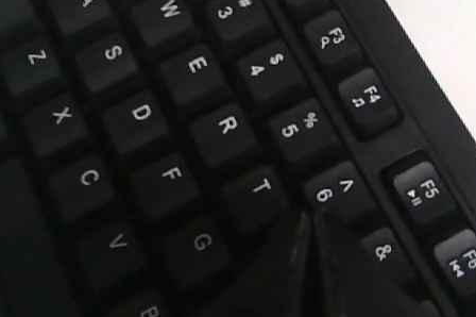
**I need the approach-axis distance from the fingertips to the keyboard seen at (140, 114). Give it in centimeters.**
3.2 centimeters

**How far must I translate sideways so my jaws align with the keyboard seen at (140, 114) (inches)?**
1.8 inches left

